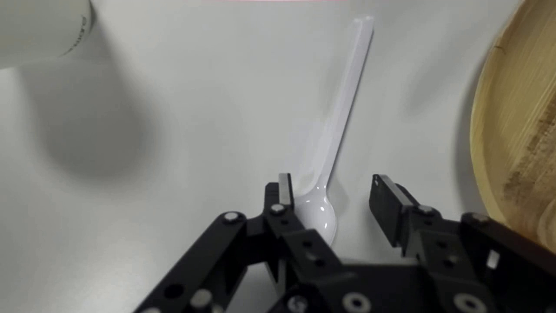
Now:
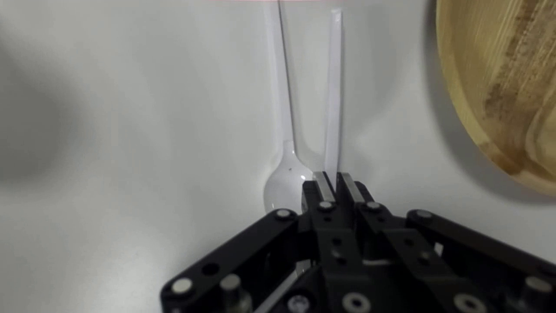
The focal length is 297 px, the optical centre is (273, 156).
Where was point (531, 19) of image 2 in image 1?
[552, 123]
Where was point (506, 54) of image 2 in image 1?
[528, 148]
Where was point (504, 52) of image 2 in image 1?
[526, 146]
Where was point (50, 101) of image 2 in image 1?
[143, 124]
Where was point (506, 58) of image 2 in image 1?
[527, 152]
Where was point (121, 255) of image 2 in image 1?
[161, 262]
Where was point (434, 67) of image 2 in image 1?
[463, 148]
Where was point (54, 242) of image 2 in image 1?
[109, 239]
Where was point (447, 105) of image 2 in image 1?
[470, 182]
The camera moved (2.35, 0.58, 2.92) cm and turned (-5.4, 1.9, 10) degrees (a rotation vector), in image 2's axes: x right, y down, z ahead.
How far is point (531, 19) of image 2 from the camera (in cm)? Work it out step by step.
In image 1: (552, 123)
Lens distortion: small
Without the rotation = (552, 123) rotated by (5.4, -1.9, -10) degrees = (528, 49)
Shift in y = 49 - 19 = 30 px
Pixels from centre = 49 - 156 = -107 px
Depth = (focal length · move down - pixels from centre · move ahead) / shift = (297 · 0.58 - (-107) · 2.92) / 30 = (172.26 - (-312.44)) / 30 = 484.7 / 30 = 16.2 cm
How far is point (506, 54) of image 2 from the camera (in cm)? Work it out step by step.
In image 1: (528, 148)
Lens distortion: small
Without the rotation = (528, 148) rotated by (5.4, -1.9, -10) degrees = (507, 78)
Shift in y = 78 - 54 = 24 px
Pixels from centre = 78 - 156 = -78 px
Depth = (focal length · move down - pixels from centre · move ahead) / shift = (297 · 0.58 - (-78) · 2.92) / 24 = (172.26 - (-227.76)) / 24 = 400.02 / 24 = 16.7 cm
